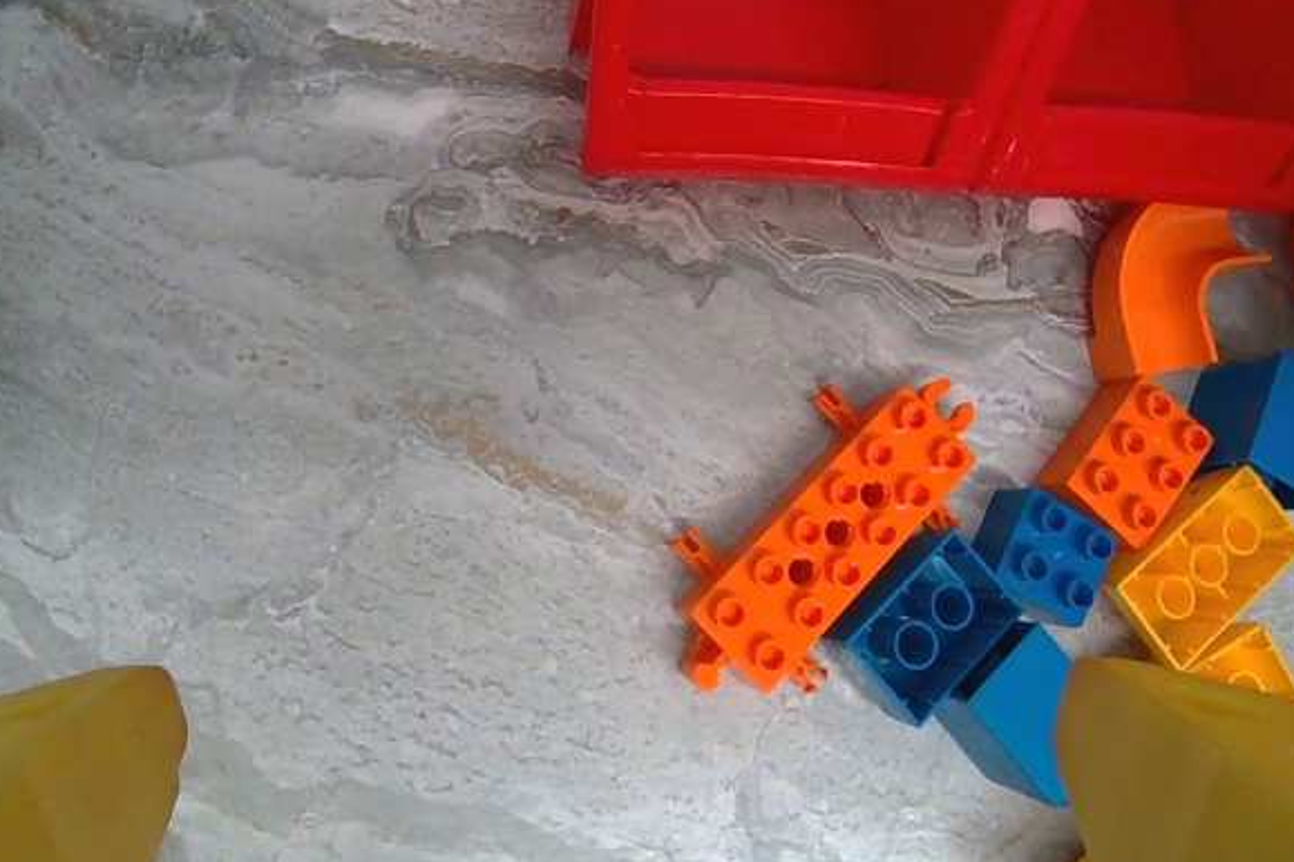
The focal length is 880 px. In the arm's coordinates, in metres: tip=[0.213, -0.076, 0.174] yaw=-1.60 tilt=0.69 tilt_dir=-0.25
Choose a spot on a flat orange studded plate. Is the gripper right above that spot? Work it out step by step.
Flat orange studded plate: pixel (836, 566)
Going straight down, the gripper lands at: (512, 636)
Gap right in the picture: about 0.088 m
Gap up in the picture: about 0.019 m
Picture right, in the arm's axes = (cos(yaw), sin(yaw)) = (cos(-1.60), sin(-1.60)) = (-0.029, -1.000)
Picture up, in the arm's axes = (-sin(yaw), cos(yaw)) = (1.000, -0.029)
Move = gap right * picture right + gap up * picture up = 0.088 * (-0.029, -1.000) + 0.019 * (1.000, -0.029) = (0.016, -0.089) m
New position = tip + move = (0.213, -0.076) + (0.016, -0.089) = (0.229, -0.165) m
Distance to move = sqrt(0.016^2 + (-0.089)^2) = 0.090 m
Lined up (within 0.02 m)? 0.090 >= 0.02, so no
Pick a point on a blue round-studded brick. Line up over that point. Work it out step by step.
Blue round-studded brick: pixel (921, 633)
Going straight down, the gripper lands at: (512, 636)
Gap right in the picture: about 0.114 m
Gap up in the picture: about 0.000 m
Picture right, in the arm's axes = (cos(yaw), sin(yaw)) = (cos(-1.60), sin(-1.60)) = (-0.029, -1.000)
Picture up, in the arm's axes = (-sin(yaw), cos(yaw)) = (1.000, -0.029)
Move = gap right * picture right + gap up * picture up = 0.114 * (-0.029, -1.000) + 0.000 * (1.000, -0.029) = (-0.003, -0.114) m
New position = tip + move = (0.213, -0.076) + (-0.003, -0.114) = (0.210, -0.190) m
Distance to move = sqrt((-0.003)^2 + (-0.114)^2) = 0.114 m
Lined up before the move (within 0.02 m)? 0.114 >= 0.02, so no
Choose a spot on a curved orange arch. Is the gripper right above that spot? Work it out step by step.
Curved orange arch: pixel (1169, 284)
Going straight down, the gripper lands at: (512, 636)
Gap right in the picture: about 0.216 m
Gap up in the picture: about 0.111 m
Picture right, in the arm's axes = (cos(yaw), sin(yaw)) = (cos(-1.60), sin(-1.60)) = (-0.029, -1.000)
Picture up, in the arm's axes = (-sin(yaw), cos(yaw)) = (1.000, -0.029)
Move = gap right * picture right + gap up * picture up = 0.216 * (-0.029, -1.000) + 0.111 * (1.000, -0.029) = (0.105, -0.219) m
New position = tip + move = (0.213, -0.076) + (0.105, -0.219) = (0.318, -0.295) m
Distance to move = sqrt(0.105^2 + (-0.219)^2) = 0.243 m
Lined up (within 0.02 m)? 0.243 >= 0.02, so no
